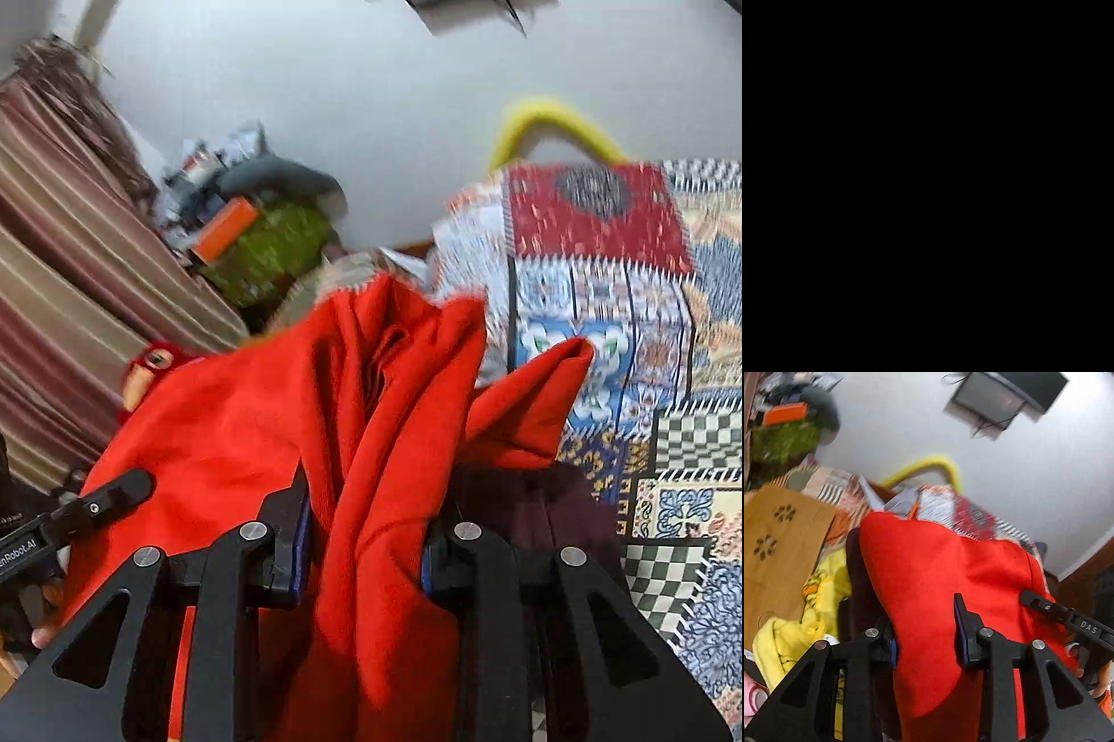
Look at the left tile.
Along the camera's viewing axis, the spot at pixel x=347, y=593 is 2.9 inches out.
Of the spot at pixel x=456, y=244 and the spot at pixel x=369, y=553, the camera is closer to the spot at pixel x=369, y=553.
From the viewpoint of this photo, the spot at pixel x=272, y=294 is 55.2 inches away.
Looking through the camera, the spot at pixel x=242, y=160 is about 45.1 inches away.
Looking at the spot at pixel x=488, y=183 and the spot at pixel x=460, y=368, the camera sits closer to the spot at pixel x=460, y=368.
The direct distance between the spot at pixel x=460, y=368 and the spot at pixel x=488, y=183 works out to 15.6 inches.
